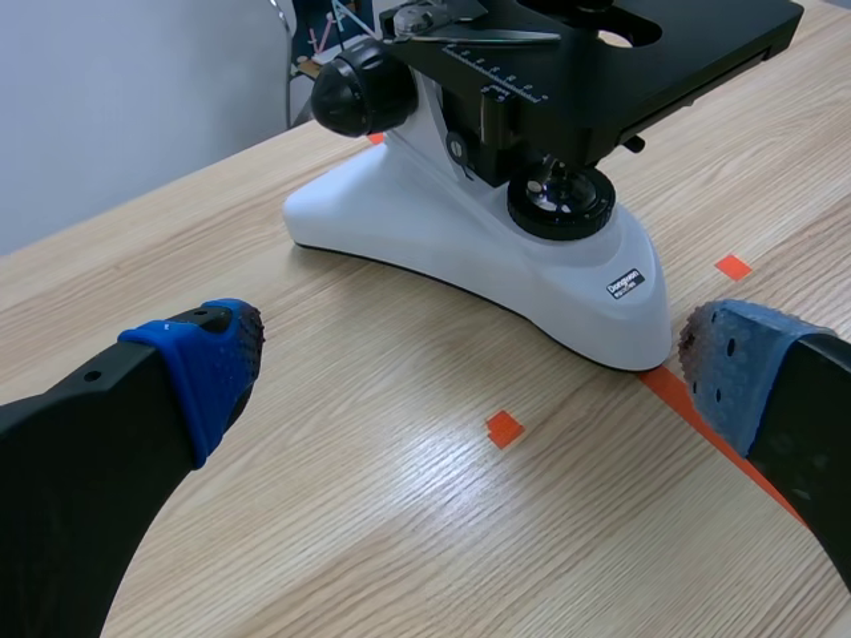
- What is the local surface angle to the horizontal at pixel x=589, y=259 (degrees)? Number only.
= 33
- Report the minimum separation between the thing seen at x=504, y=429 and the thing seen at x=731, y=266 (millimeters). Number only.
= 195
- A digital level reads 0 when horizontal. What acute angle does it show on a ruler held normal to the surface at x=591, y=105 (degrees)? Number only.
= 88
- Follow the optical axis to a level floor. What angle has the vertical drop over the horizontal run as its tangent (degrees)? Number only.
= 52
